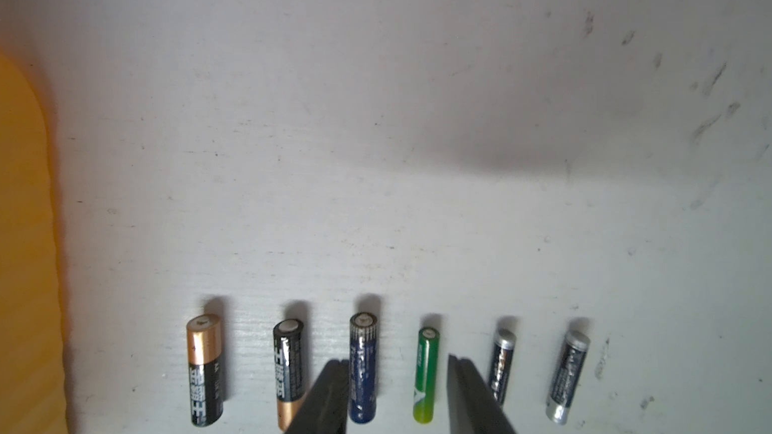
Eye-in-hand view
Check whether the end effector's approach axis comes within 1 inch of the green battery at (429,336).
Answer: No.
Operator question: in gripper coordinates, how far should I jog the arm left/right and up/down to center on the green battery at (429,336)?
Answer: 0.6 inches right, 1.6 inches down.
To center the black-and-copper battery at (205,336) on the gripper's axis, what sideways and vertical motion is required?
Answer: 3.4 inches left, 1.5 inches down.
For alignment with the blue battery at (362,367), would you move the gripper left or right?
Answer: Left.
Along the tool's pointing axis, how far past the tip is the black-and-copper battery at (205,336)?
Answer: 1.8 inches.
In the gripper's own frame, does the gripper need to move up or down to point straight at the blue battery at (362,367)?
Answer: Down.
